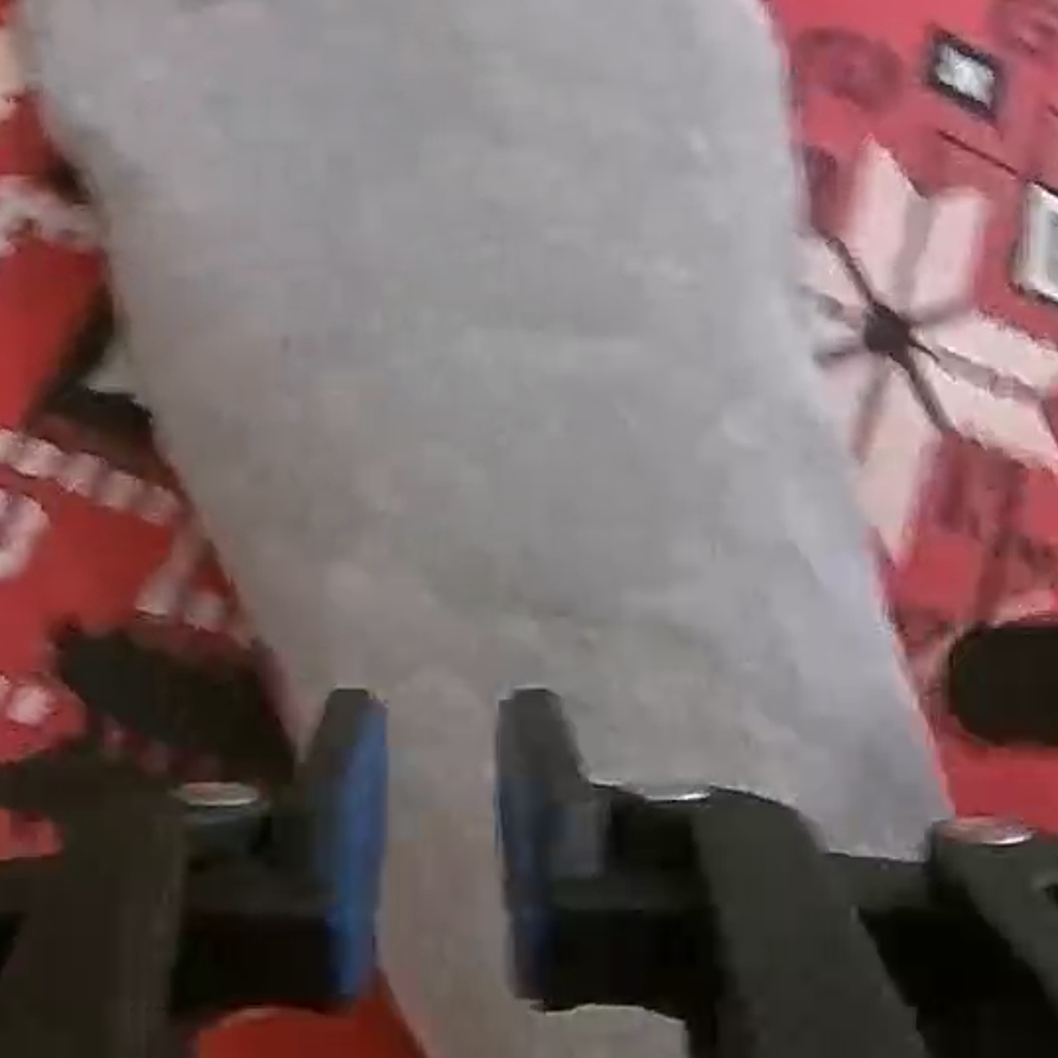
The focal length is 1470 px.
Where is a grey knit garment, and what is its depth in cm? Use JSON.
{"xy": [412, 83], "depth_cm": 24.5}
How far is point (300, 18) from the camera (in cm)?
25.2
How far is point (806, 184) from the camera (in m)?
0.31
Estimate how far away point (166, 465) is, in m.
0.24
